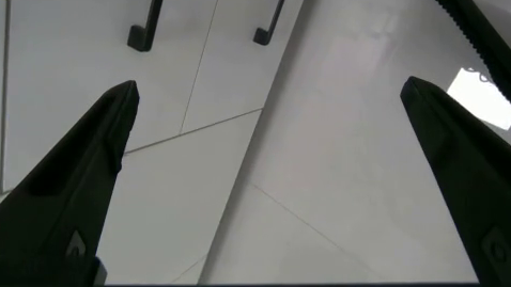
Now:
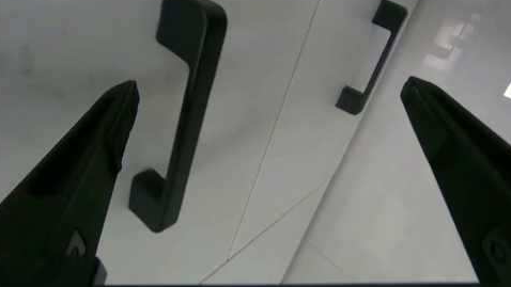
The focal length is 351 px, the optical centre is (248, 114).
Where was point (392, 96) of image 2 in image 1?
[311, 56]
